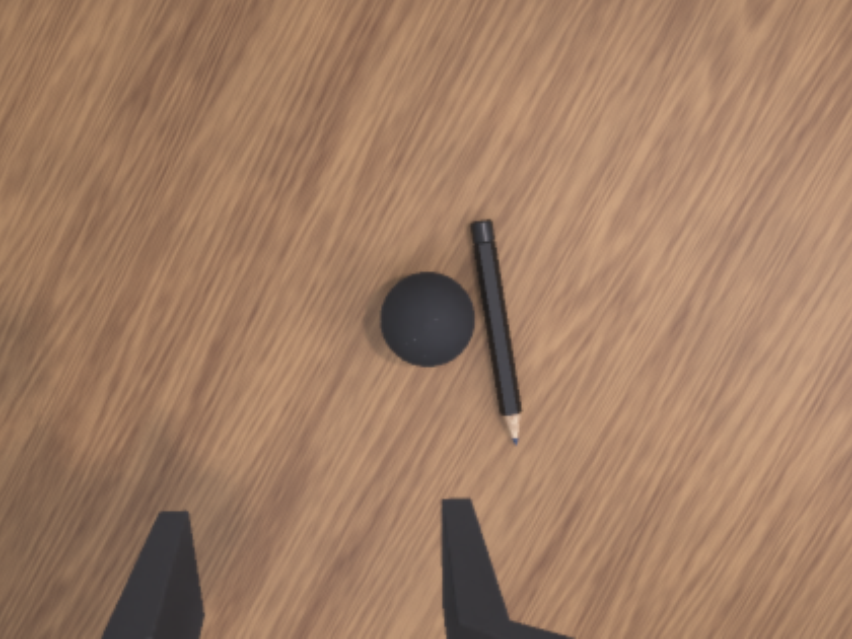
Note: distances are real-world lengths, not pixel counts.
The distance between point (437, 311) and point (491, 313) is 40 mm.
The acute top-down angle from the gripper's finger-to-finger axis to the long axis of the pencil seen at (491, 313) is 83 degrees.
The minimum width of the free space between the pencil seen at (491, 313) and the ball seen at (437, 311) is 8 mm.
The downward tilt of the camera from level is 83 degrees.
